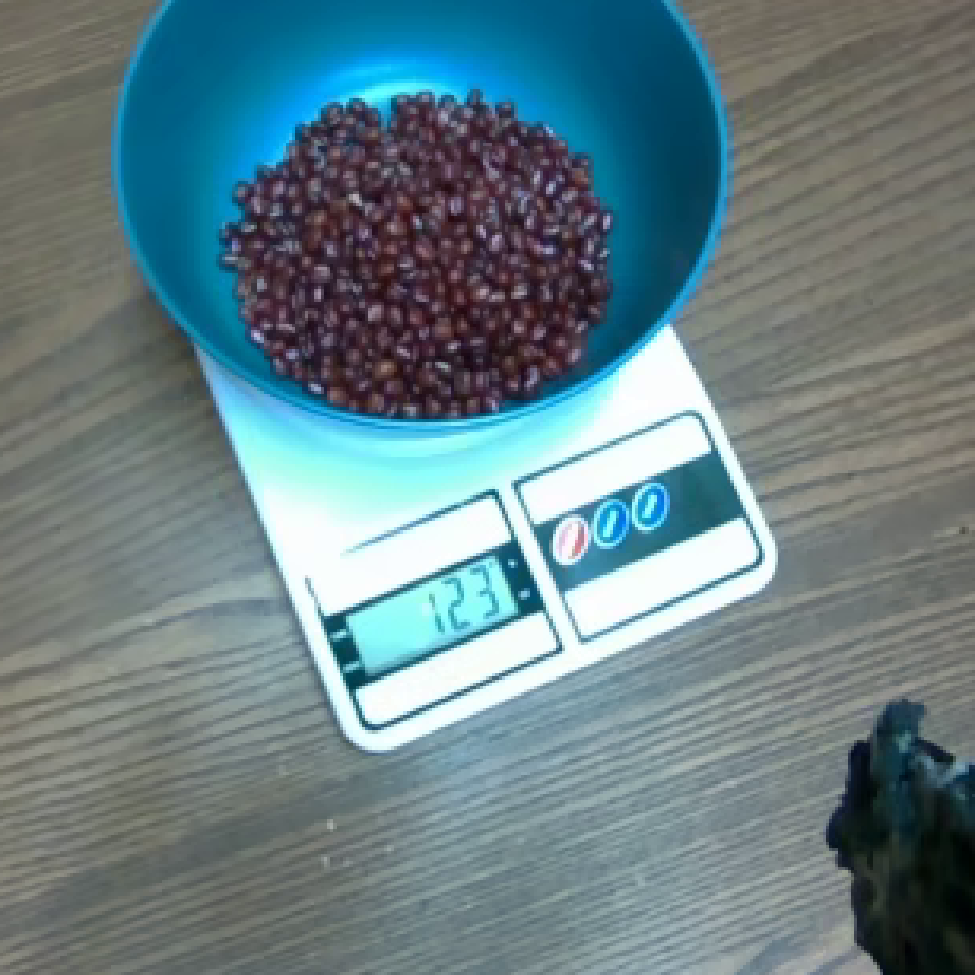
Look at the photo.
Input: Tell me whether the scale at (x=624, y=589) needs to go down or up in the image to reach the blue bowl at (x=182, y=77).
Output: up
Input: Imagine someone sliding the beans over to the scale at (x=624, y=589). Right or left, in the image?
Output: right
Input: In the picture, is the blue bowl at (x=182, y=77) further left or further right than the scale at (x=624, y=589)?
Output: left
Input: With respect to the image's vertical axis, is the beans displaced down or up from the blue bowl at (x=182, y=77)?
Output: down
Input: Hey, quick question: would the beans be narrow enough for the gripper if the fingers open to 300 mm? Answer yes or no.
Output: yes
